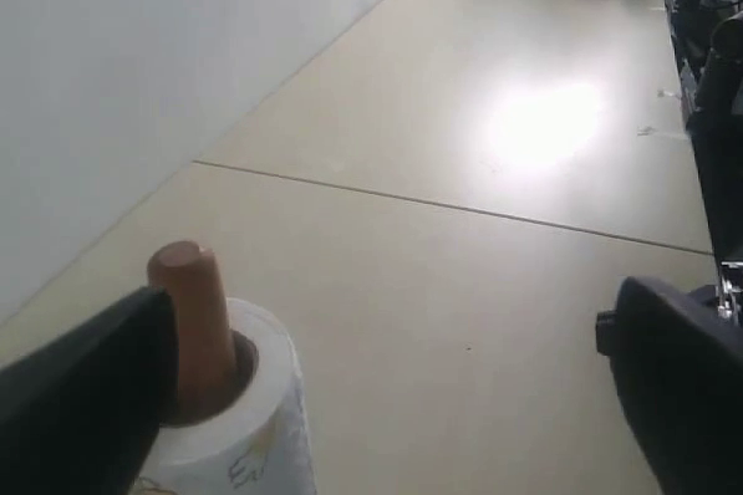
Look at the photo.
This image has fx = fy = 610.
The roll seen at (243, 442): how far in front of the fingers, along the direction the hand points? Report lengths in centimetres. Number only. 7.1
Up or down from the gripper's aim in the wrist cam: how far to the roll seen at (243, 442)? Report lengths in centimetres. Number only. Use signs: + is down. +8.8
So is the roll seen at (243, 442) left of the fingers, or right of them? left
